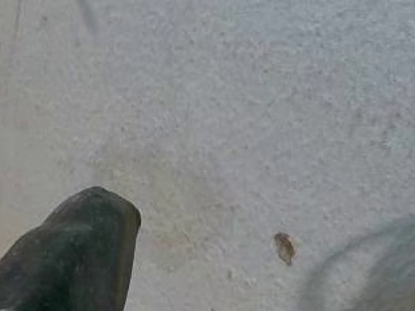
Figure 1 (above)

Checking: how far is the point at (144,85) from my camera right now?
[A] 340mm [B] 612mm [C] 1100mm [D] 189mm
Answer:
D
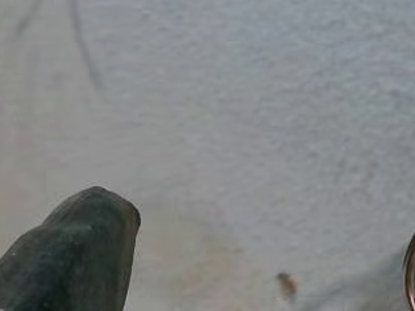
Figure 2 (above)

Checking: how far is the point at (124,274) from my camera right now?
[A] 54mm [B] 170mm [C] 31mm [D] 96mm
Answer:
D
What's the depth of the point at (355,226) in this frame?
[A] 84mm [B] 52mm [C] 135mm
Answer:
C
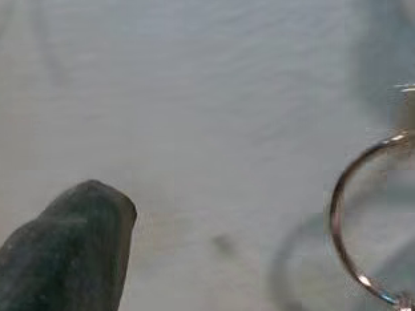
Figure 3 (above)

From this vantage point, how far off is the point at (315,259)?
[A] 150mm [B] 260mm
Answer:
A
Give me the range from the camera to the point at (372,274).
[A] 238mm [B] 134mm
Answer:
B
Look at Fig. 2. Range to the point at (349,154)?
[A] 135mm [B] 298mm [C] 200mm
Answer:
A
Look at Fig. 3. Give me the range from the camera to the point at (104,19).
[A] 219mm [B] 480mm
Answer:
A
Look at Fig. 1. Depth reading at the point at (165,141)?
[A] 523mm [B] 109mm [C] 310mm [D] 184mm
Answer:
D
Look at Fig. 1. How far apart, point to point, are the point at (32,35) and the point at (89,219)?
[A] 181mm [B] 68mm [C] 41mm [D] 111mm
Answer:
A
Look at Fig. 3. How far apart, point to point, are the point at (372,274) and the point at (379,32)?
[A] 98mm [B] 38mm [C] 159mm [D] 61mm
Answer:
D
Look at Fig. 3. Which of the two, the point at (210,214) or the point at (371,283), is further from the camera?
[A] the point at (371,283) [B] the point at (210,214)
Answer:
B
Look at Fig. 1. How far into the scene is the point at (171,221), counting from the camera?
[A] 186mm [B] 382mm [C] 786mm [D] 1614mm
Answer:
A
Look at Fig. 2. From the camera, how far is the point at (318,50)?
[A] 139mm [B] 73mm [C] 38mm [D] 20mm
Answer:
A
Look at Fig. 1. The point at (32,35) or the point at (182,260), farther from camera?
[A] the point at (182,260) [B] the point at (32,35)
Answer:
B
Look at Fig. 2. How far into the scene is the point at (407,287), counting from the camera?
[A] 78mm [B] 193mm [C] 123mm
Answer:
C
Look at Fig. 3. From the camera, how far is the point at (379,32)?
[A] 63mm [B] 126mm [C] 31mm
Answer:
B
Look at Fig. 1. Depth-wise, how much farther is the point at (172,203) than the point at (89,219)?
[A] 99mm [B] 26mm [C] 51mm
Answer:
A
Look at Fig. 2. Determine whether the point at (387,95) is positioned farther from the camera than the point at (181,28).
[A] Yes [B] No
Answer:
B
